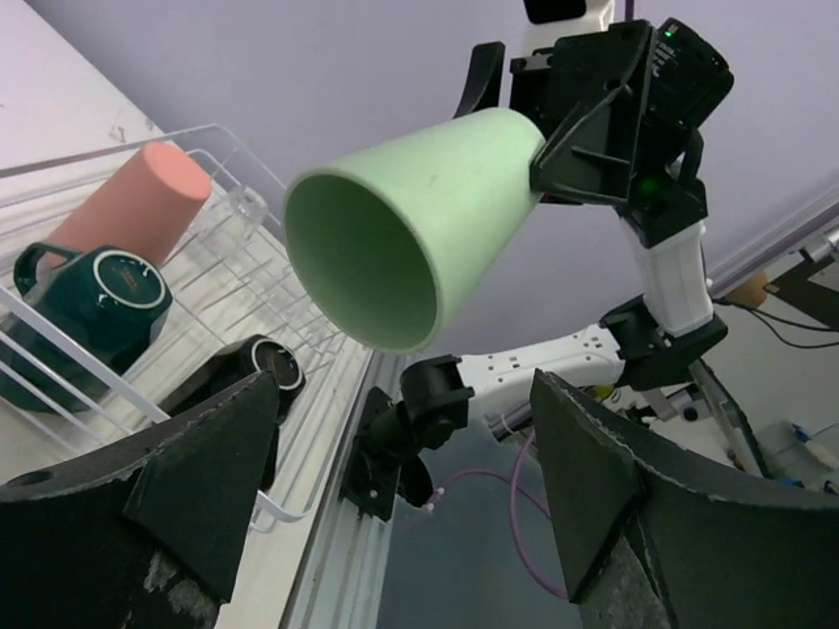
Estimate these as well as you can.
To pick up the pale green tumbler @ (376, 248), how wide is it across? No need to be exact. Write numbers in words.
seventy-seven millimetres
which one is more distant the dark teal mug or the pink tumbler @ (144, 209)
the pink tumbler
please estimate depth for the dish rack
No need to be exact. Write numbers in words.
six hundred forty-seven millimetres
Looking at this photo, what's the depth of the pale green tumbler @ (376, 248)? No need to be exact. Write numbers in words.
two hundred fifty-five millimetres
